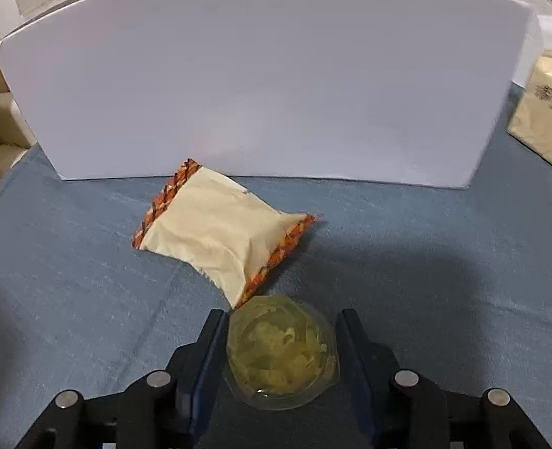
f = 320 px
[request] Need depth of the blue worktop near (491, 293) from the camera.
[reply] 12.9 cm
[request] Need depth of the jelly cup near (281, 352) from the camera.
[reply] 10.7 cm
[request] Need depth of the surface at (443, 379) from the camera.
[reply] 10.8 cm
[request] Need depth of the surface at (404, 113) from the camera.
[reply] 13.8 cm
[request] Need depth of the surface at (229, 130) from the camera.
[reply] 15.9 cm
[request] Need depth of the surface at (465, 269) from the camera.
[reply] 13.9 cm
